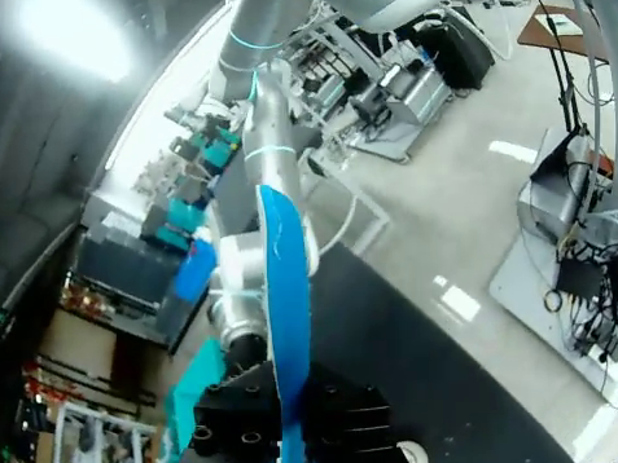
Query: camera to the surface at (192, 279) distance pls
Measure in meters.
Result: Maybe 1.423 meters.
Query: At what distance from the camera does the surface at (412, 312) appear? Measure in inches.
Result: About 18.4 inches.
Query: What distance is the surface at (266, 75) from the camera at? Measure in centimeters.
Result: Roughly 41.2 centimeters from the viewpoint.
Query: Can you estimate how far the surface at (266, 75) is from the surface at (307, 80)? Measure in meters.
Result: roughly 2.874 meters
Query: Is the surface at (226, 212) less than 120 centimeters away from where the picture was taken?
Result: no
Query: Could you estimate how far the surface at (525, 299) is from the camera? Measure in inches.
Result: 30.6 inches.
